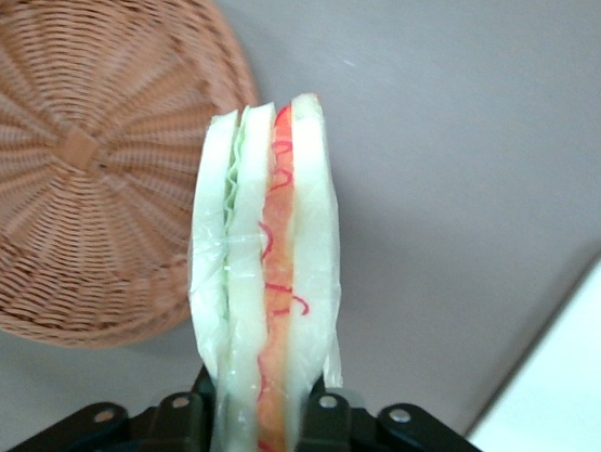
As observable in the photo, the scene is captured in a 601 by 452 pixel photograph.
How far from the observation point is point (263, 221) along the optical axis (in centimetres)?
13.1

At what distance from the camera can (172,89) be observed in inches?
12.21

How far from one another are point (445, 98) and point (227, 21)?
170mm

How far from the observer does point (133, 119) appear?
31.7cm

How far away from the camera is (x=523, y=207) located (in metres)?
0.327

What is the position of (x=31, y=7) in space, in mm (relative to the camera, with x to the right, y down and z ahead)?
(-195, -159, 305)

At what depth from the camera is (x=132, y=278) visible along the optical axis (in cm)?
34.4

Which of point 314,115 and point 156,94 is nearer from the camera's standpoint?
point 314,115

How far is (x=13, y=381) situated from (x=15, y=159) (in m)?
0.216

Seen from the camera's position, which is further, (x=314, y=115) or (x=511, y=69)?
(x=511, y=69)

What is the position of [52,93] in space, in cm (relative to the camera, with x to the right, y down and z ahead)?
(-18.8, -10.0, 31.7)

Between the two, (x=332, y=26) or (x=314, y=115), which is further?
(x=332, y=26)

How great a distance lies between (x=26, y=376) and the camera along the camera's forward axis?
393 millimetres

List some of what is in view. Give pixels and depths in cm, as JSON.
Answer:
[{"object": "tray", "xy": [589, 391], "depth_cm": 35.4}, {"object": "sandwich", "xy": [263, 292], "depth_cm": 12.5}]

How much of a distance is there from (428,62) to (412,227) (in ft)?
0.406

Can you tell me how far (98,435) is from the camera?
0.330 feet

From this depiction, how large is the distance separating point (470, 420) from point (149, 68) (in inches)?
15.59

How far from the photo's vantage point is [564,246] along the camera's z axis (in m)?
0.332
